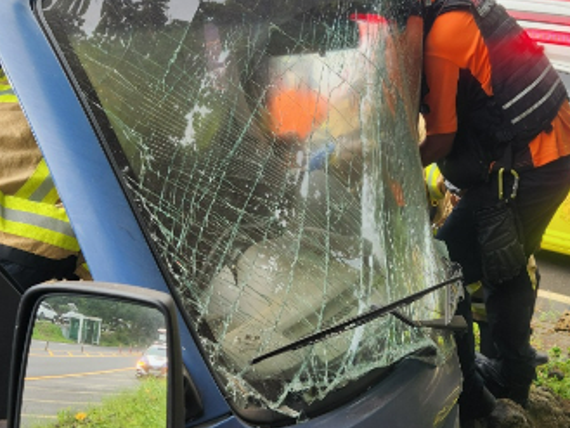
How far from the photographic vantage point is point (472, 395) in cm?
254

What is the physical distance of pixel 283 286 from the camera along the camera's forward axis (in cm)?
144

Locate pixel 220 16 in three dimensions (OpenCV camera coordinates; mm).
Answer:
(-118, -364, 1555)

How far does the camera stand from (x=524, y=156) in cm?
325

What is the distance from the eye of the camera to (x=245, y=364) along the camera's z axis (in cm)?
129

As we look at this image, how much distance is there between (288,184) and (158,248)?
1.17ft

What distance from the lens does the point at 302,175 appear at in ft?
5.18

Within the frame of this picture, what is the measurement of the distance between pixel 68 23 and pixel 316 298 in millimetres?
613

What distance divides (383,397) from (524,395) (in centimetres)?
189

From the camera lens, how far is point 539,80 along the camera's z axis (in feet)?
10.4

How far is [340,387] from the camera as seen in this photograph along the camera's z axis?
1.42m

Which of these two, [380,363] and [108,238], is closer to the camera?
[108,238]

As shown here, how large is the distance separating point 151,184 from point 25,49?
272 mm

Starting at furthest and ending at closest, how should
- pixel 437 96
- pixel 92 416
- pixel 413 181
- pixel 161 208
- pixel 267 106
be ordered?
pixel 437 96 > pixel 413 181 > pixel 267 106 > pixel 161 208 > pixel 92 416

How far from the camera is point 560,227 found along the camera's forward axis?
6708 millimetres

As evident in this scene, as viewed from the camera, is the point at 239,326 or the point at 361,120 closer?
the point at 239,326

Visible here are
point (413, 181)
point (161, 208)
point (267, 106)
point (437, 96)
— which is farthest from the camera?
point (437, 96)

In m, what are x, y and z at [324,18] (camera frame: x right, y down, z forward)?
(0.09, -0.42, 1.80)

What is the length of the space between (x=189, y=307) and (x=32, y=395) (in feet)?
0.94

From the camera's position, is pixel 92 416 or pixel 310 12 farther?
pixel 310 12

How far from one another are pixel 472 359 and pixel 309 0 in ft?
3.73

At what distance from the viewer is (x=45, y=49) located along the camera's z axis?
49.8 inches

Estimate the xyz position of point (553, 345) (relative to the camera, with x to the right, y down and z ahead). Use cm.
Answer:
(171, 84, 535)
